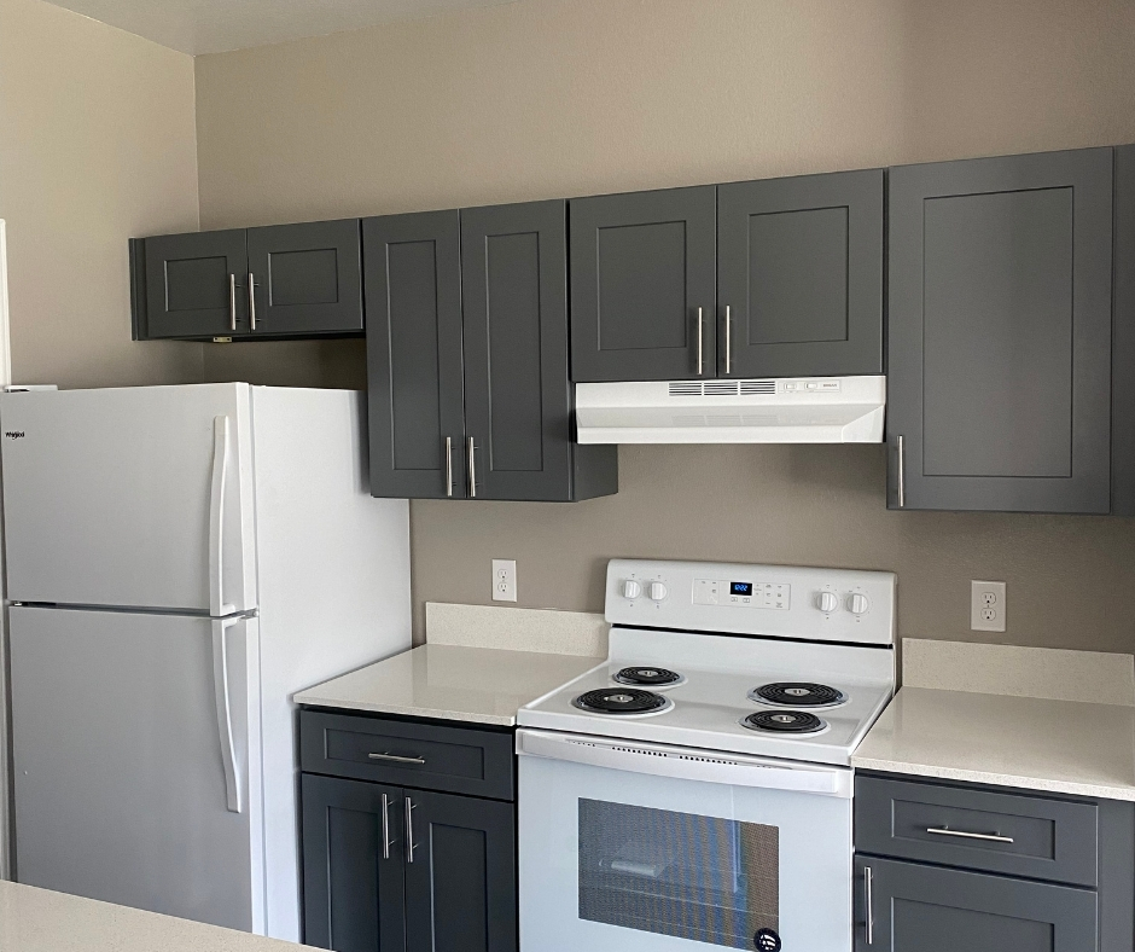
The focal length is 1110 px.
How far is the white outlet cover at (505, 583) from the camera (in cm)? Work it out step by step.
Endpoints: (504, 559), (504, 601)
Actual size: about 12.3 cm
Apparent size = 601 - 559 = 42 px
Distance from the camera = focal length * actual size / apparent size = 1110 * 12.3 / 42 = 325.1 cm
